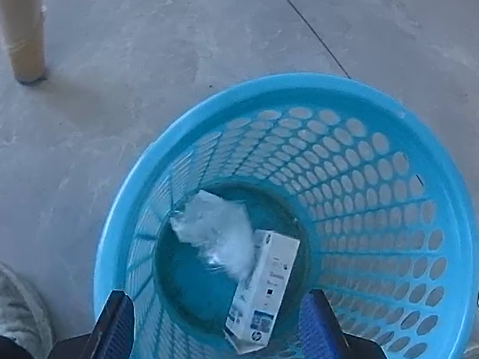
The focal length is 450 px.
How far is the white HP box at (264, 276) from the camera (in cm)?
46.4
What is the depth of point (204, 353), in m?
0.431
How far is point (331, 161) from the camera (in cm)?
38.6
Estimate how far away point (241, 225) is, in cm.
45.9
